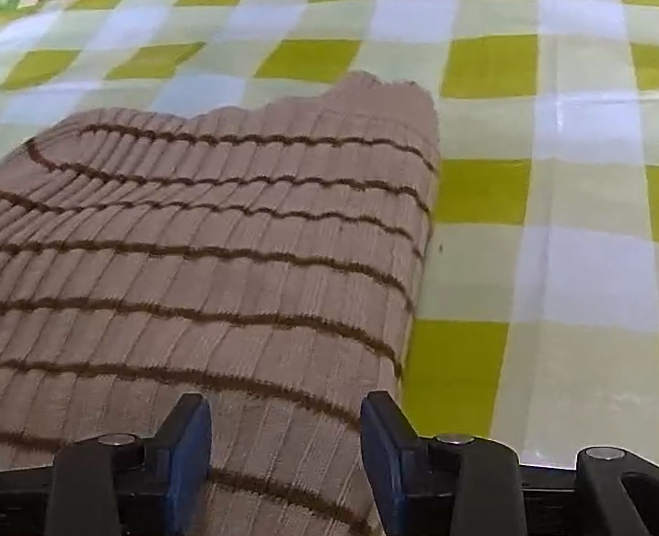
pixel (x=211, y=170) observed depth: 0.28 m
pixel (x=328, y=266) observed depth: 0.22 m
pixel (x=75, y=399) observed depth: 0.19 m
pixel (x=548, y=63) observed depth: 0.36 m
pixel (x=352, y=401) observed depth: 0.19 m
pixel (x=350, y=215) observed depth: 0.24 m
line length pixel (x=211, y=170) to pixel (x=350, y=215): 0.07 m
